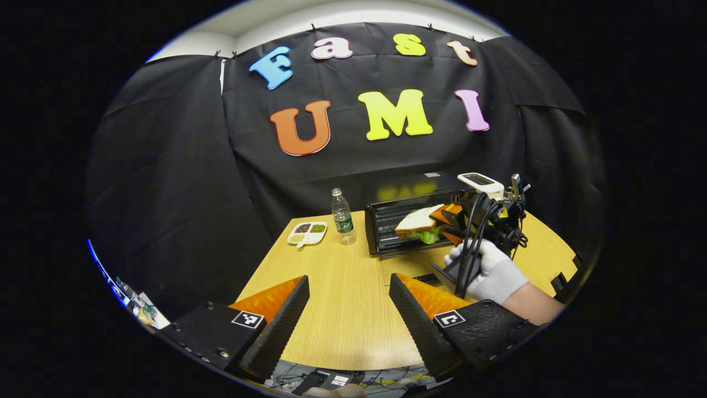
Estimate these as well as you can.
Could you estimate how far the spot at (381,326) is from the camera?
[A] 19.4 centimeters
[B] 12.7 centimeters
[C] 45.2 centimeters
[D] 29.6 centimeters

D

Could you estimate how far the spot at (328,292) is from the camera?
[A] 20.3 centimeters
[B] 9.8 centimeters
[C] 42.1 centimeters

C

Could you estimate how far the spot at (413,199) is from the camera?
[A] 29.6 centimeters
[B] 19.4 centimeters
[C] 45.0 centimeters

C

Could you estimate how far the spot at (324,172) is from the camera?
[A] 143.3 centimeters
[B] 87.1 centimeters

B

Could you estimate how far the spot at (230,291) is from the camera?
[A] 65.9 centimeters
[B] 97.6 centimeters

A

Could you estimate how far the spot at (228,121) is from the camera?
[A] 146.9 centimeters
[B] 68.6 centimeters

B

